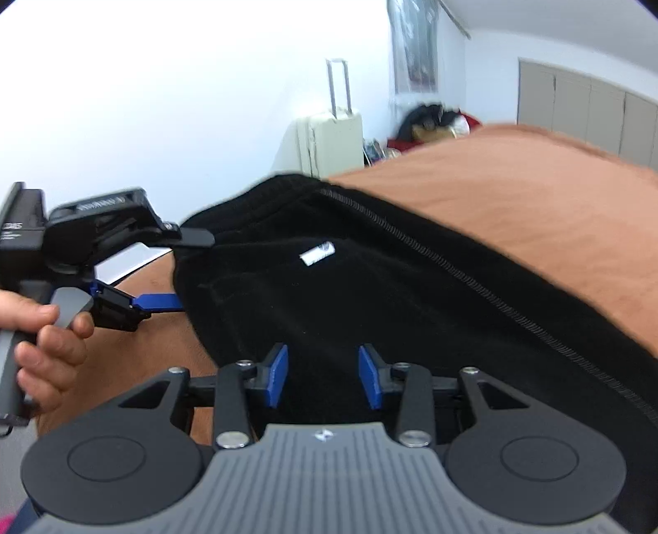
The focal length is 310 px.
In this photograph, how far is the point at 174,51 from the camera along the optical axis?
3.159ft

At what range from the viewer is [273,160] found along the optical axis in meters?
1.609

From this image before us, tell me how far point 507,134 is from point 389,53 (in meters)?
1.623

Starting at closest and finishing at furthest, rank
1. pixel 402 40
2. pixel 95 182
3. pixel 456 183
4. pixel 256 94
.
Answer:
pixel 456 183 < pixel 95 182 < pixel 256 94 < pixel 402 40

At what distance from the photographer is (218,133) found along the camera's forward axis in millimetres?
1317

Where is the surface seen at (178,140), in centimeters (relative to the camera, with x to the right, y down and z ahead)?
(-67.9, -58.0, 119.0)

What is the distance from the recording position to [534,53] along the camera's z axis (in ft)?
6.590

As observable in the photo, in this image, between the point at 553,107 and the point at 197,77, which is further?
the point at 553,107

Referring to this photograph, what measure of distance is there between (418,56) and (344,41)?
3.069ft

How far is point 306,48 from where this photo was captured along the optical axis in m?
1.430

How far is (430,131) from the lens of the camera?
2101 millimetres

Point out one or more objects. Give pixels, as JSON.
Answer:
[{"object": "white label", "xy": [318, 253]}, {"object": "pants", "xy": [370, 309]}]

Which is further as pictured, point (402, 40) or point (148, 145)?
point (402, 40)

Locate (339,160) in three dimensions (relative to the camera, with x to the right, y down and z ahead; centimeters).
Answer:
(6.2, -64.2, 176.7)

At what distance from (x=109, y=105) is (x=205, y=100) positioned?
0.462 meters

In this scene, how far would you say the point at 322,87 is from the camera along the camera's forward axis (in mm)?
1609

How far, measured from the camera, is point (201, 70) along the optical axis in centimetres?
110.5

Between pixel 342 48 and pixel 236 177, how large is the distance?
1.099 meters
